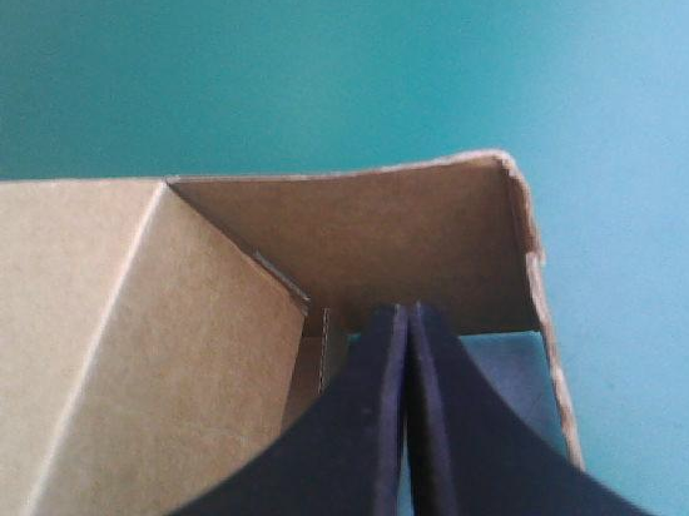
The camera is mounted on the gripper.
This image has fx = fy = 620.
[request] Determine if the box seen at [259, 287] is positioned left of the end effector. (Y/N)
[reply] Y.
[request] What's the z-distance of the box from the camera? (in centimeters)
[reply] 24.3 centimetres.
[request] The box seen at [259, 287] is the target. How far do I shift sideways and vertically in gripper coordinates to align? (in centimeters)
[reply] 5.7 centimetres left; 5.0 centimetres down.
